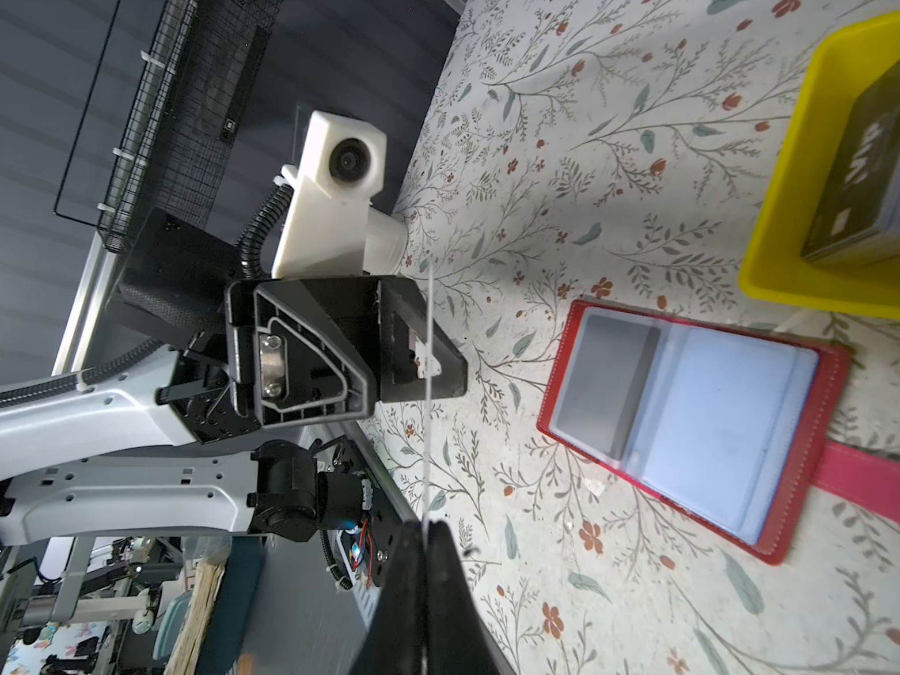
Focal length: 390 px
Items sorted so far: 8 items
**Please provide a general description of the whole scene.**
A robot arm with a black gripper and a camera in a white housing extends over a surface covered in a leafy print. A flat, red-edged item with clear panels lies on that surface, near a yellow container holding a dark box. Further robotic parts, cables and assorted items are visible in the background.

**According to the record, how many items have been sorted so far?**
8 items

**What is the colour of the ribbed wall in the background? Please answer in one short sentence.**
The ribbed wall is dark grey.

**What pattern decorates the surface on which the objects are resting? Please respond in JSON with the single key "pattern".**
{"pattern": "floral"}

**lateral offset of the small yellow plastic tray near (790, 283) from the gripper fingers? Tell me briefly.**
Estimate: 17.9 centimetres right.

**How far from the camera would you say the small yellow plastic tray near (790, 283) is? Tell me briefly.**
19.3 centimetres or so.

